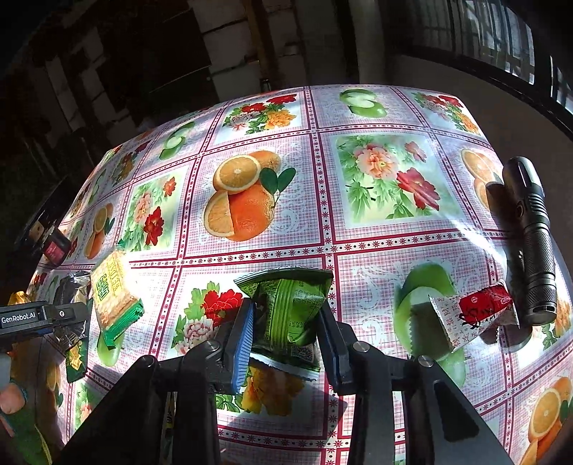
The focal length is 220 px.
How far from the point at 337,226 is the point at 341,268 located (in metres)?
0.03

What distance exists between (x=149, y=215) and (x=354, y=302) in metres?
0.22

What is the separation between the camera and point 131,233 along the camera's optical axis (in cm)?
21.3

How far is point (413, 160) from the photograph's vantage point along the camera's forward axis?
15.7 cm

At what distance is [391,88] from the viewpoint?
0.22 m

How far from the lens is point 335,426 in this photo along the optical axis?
0.284ft

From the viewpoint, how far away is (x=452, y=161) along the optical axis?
6.00 inches

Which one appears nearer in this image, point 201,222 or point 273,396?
point 273,396

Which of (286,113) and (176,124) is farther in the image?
(176,124)

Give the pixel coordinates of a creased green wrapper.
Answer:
(290,307)

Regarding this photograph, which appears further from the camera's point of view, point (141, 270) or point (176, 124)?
point (176, 124)

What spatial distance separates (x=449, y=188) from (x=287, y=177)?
140 millimetres

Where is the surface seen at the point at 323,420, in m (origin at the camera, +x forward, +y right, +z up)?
(0.090, 0.022, -0.094)

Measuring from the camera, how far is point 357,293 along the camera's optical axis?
13.0 centimetres

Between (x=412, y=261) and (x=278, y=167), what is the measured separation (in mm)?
131

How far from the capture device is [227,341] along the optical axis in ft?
0.27

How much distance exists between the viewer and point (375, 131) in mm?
178

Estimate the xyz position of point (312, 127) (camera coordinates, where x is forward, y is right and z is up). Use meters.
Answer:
(0.198, 0.030, 0.121)
